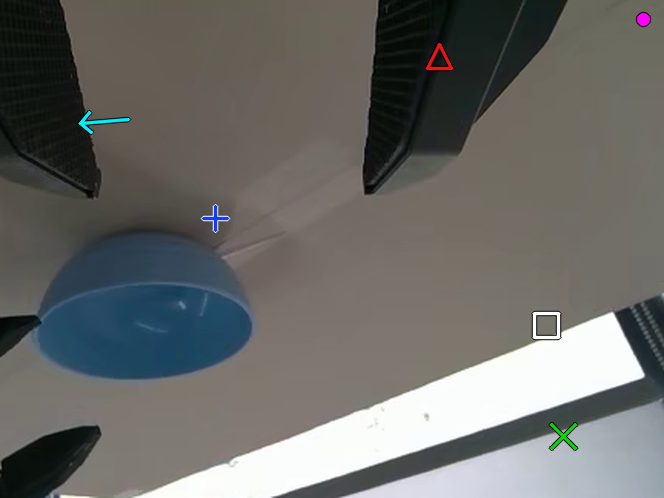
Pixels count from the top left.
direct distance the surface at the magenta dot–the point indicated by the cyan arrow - 31 cm
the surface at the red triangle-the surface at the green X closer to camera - the surface at the red triangle
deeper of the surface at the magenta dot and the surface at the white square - the surface at the white square
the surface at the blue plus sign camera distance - 37 cm
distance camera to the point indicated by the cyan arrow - 10 cm
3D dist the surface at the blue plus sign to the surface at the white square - 41 cm
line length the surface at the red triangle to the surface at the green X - 81 cm
